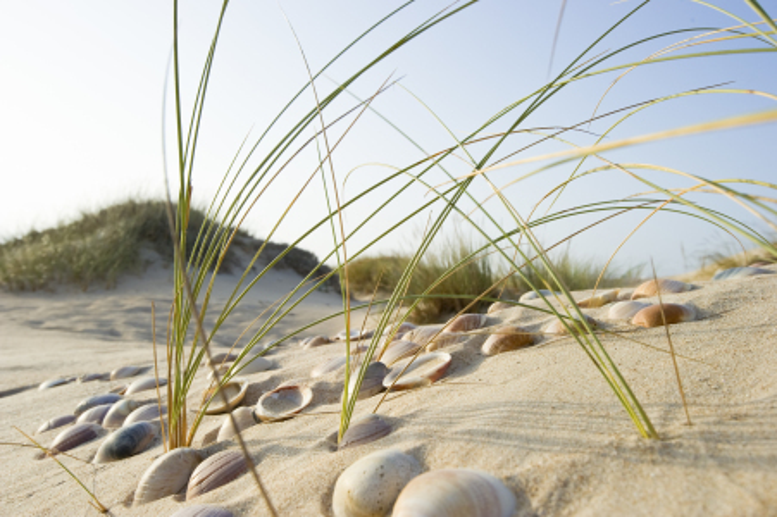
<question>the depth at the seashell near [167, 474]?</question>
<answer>40.1cm</answer>
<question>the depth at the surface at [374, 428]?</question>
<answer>38.7cm</answer>
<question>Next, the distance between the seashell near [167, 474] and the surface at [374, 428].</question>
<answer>12.8cm</answer>
